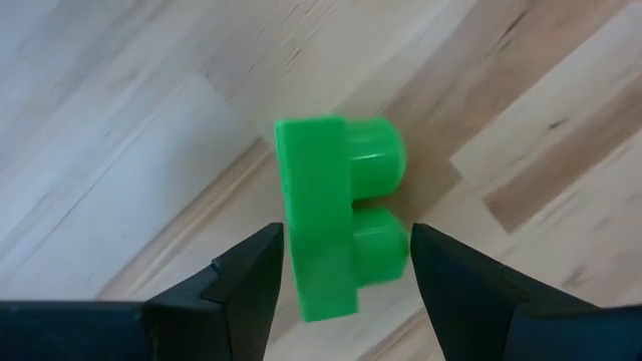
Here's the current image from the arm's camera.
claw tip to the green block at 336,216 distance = 1.5 cm.
